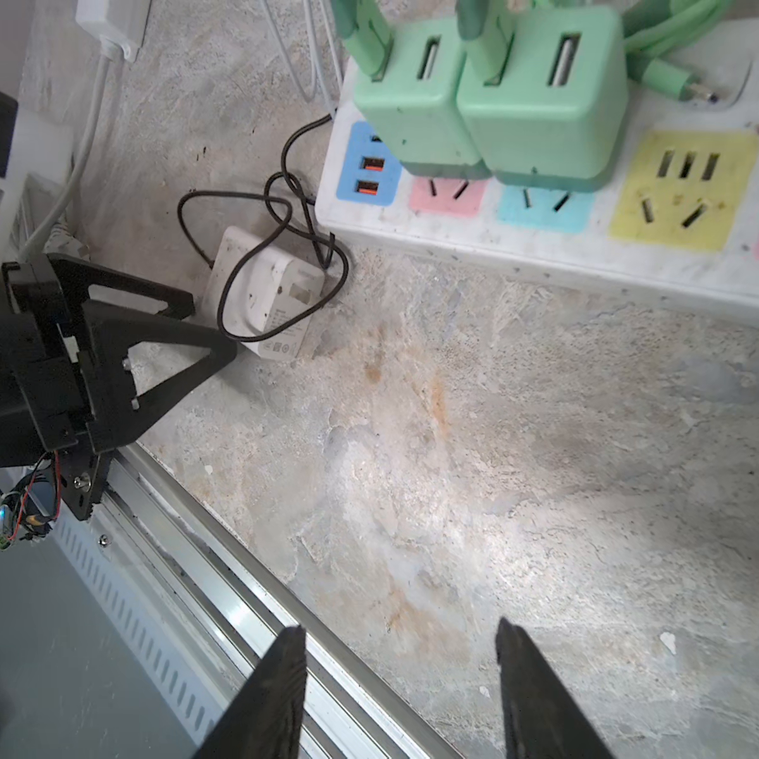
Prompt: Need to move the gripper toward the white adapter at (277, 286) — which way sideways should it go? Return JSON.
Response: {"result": "left"}

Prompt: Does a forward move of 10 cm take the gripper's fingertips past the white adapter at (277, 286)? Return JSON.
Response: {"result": false}

